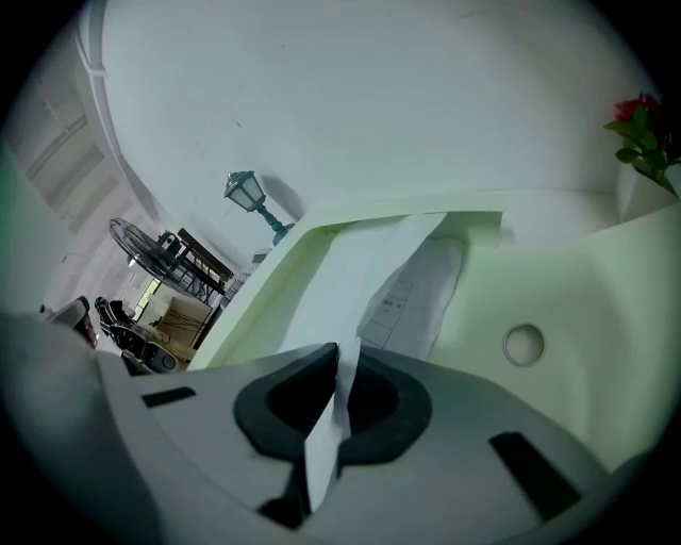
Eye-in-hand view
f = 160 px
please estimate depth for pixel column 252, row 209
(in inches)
About 11.7in
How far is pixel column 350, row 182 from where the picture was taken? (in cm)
About 24.3cm
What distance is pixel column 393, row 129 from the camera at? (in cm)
About 15.4cm
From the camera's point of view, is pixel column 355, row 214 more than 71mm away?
Yes
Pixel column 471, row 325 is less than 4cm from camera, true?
No
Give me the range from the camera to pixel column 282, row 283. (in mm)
About 174mm
